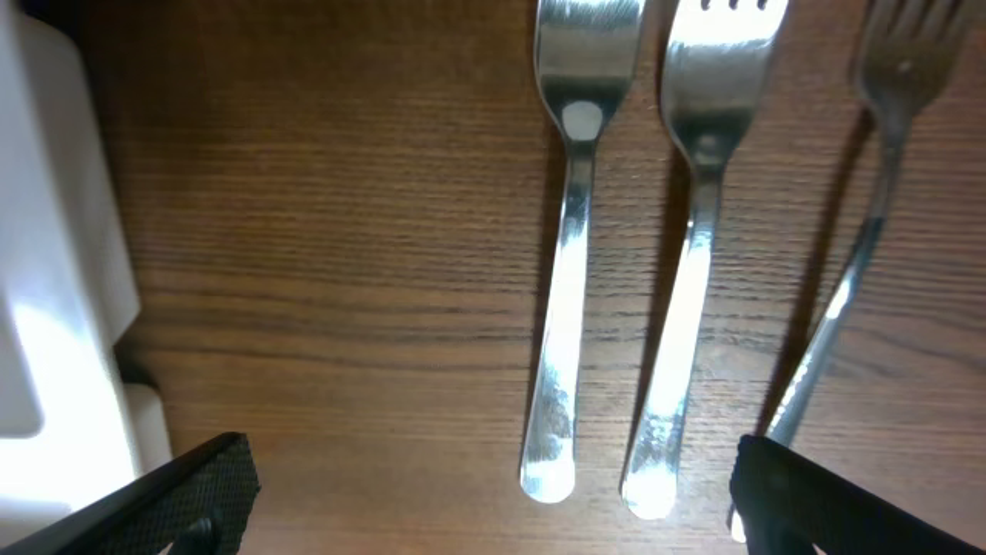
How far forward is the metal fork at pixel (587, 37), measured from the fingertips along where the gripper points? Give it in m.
0.066 meters
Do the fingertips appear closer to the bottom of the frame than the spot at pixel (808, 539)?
no
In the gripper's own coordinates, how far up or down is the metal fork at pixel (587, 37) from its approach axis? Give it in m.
0.074 meters up
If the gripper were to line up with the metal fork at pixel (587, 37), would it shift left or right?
right
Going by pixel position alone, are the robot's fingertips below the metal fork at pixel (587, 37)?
yes
